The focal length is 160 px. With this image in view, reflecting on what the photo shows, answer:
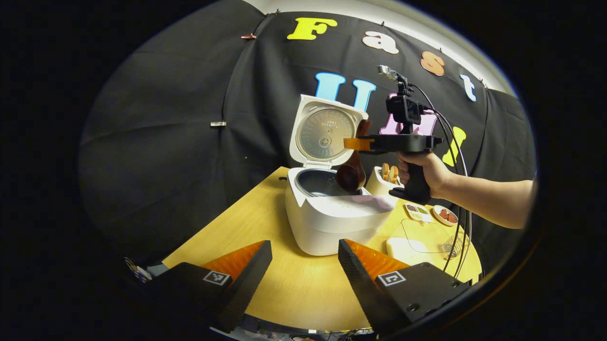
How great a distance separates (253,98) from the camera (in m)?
0.739

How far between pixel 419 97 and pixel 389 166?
516mm

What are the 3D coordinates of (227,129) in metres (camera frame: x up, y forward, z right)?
(0.268, 0.784, -0.441)

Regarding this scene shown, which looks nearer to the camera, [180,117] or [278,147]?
[180,117]

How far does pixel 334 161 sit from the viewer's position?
532mm

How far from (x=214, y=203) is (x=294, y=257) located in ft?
2.537

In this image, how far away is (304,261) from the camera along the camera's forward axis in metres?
0.311

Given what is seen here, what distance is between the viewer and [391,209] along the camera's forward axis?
28.8 centimetres

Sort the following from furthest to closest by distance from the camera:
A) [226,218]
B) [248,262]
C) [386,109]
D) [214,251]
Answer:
1. [386,109]
2. [226,218]
3. [214,251]
4. [248,262]

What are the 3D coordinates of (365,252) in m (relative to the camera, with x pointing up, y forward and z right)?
(-0.081, 0.108, 0.054)

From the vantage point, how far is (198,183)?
715 millimetres

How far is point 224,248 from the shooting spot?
11.55 inches

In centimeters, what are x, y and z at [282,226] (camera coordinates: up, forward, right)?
(-18.7, 42.3, -6.1)

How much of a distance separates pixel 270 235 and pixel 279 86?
78.1 centimetres

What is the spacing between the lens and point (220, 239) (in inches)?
12.41

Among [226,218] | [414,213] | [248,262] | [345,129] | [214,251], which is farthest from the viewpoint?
[414,213]

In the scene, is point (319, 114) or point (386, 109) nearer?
point (319, 114)

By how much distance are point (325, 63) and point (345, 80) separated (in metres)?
0.158

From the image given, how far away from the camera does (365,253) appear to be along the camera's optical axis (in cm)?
10.7

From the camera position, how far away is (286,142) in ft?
2.663

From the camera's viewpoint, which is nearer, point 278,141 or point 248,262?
point 248,262

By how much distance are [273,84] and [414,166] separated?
802 mm

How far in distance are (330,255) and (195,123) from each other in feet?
2.738
